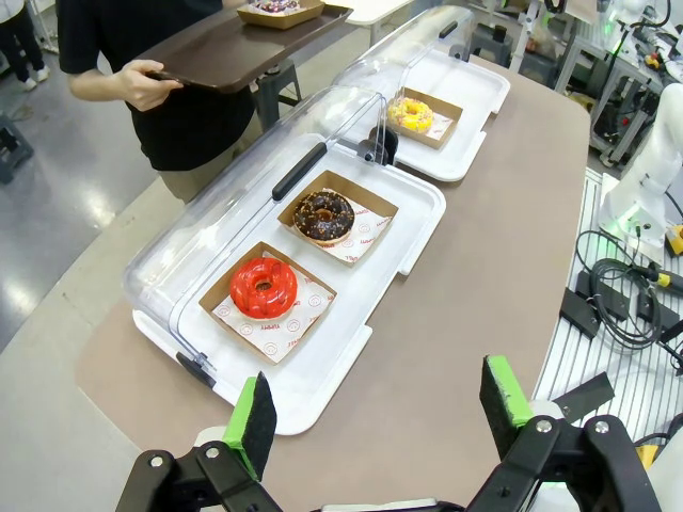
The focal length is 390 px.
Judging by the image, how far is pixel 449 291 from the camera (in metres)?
0.559

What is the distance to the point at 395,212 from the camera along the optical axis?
59.9 centimetres

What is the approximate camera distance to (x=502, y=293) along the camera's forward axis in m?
0.561

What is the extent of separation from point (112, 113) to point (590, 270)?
2695 millimetres

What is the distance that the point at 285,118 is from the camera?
490 mm

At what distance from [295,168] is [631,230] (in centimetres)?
89.1

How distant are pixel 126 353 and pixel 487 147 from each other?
75.1cm

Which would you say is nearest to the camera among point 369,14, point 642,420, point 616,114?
point 642,420

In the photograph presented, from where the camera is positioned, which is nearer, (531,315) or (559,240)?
(531,315)

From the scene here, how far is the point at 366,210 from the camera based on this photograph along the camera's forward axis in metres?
0.621

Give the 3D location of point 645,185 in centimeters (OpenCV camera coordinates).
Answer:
(73.7, -18.3, 71.3)

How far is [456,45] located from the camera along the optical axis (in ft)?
2.758

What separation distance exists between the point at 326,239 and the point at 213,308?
18.9cm

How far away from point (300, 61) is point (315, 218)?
2201mm

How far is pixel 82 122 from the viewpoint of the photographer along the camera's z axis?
82.89 inches

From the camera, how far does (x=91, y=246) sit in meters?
1.607

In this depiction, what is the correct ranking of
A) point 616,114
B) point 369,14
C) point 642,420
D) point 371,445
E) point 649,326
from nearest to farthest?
point 371,445
point 642,420
point 649,326
point 369,14
point 616,114

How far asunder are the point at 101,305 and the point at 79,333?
0.536 ft

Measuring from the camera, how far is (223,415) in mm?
455

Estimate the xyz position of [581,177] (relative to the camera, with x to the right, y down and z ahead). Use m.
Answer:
(0.521, -0.180, 0.709)

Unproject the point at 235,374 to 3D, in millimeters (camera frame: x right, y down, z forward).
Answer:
(-133, 146, 469)

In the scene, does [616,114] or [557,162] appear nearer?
[557,162]
